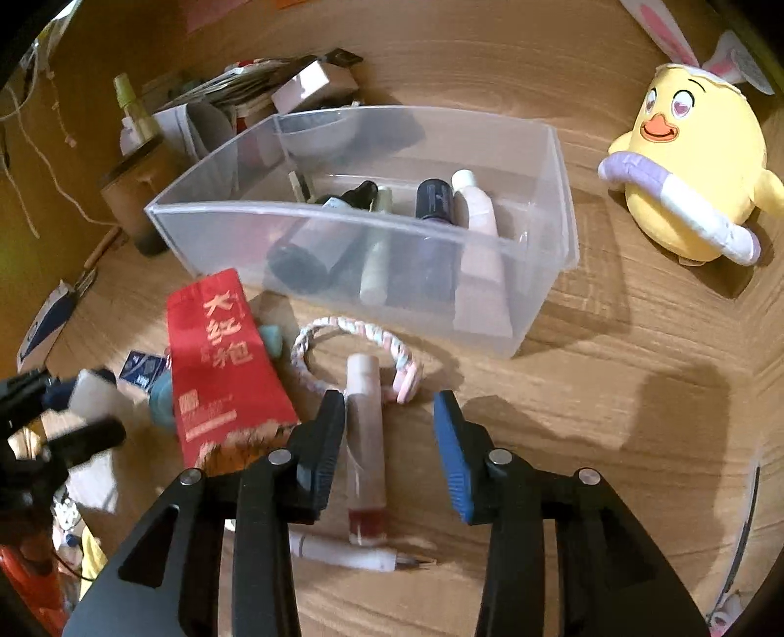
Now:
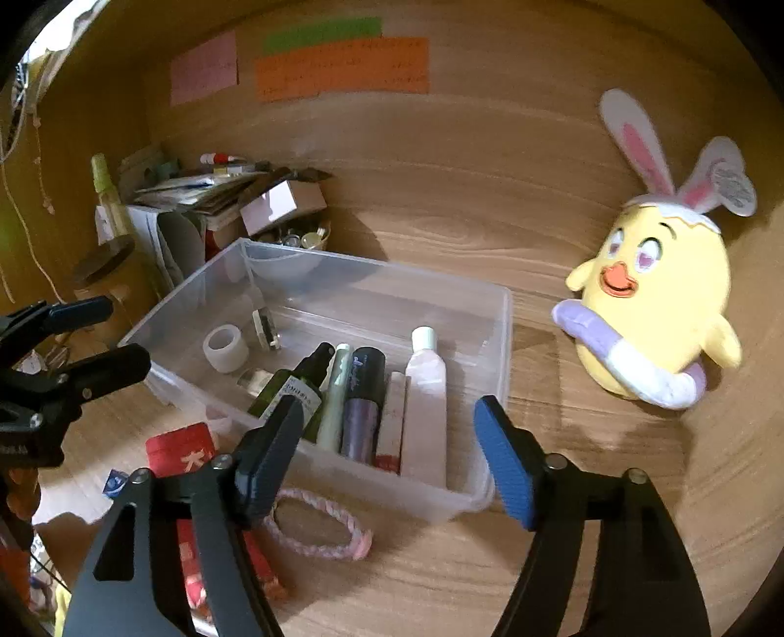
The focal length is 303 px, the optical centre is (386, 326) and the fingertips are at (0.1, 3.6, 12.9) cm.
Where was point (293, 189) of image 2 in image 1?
[324, 67]
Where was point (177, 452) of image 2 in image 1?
[200, 300]
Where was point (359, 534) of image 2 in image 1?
[405, 361]
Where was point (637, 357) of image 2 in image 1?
[692, 194]
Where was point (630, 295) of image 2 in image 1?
[673, 139]
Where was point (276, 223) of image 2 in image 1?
[308, 102]
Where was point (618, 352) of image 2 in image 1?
[672, 185]
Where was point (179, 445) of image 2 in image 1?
[202, 292]
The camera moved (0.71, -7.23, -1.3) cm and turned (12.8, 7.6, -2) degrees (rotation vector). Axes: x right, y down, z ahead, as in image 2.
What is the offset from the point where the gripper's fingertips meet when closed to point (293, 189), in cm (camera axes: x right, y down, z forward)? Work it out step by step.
Match in image 1: (324, 67)
Lens distortion: too large to triangulate
Estimated depth ≈ 27.5 cm
Right of the camera ≈ -9.5 cm
Down from the camera ≈ -13.8 cm
From the fingertips = (right, down, depth) − fingertips = (-9.5, -13.8, 27.5) − (0.1, 3.6, 12.9) = (-9.6, -17.4, 14.6) cm
Between the fingers? no
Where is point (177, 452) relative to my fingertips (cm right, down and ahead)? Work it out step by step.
Match in image 1: (200, 300)
Lens distortion: too large to triangulate
Estimated depth ≈ 15.7 cm
Right of the camera ≈ -14.2 cm
Down from the camera ≈ 8.6 cm
From the fingertips = (right, down, depth) − fingertips = (-14.2, 8.6, 15.7) − (0.1, 3.6, 12.9) = (-14.3, 5.0, 2.8) cm
Between the fingers? no
